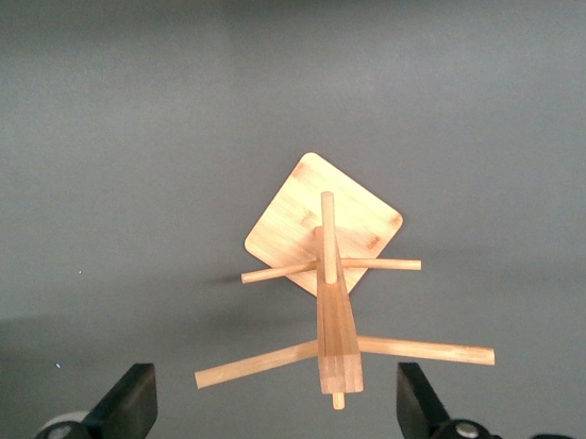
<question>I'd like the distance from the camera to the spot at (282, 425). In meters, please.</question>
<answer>About 0.632 m.</answer>
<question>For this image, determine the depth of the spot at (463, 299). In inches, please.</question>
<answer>About 22.8 in.</answer>
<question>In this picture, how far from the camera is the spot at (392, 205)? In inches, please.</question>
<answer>About 22.0 in.</answer>
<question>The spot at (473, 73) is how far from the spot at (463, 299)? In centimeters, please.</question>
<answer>About 30.4 cm.</answer>
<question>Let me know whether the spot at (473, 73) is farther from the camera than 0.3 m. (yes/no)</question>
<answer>Yes.</answer>
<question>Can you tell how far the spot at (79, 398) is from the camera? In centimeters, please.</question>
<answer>About 63.6 cm.</answer>
